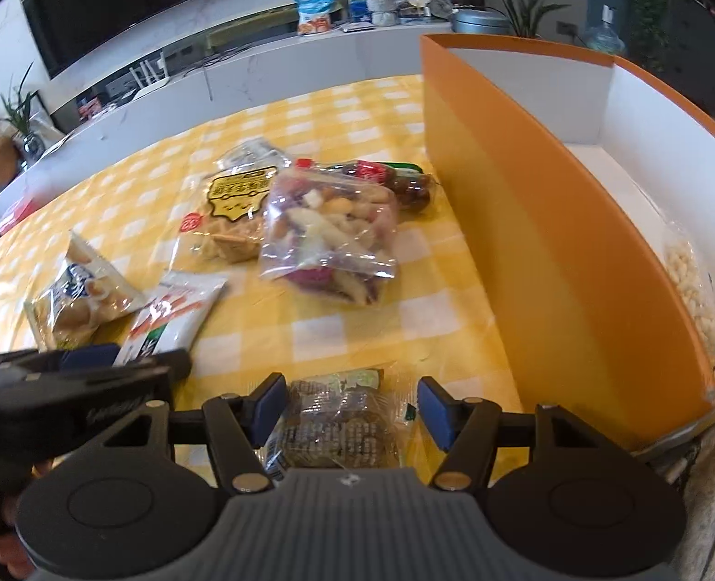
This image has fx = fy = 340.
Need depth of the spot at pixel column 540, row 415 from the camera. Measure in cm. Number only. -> 8.1
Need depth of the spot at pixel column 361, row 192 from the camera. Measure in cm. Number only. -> 15.9
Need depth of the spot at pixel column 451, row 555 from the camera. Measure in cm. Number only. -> 3.8
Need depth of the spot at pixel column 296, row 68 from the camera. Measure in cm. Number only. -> 128.8
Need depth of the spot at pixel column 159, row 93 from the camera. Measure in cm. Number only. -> 120.4
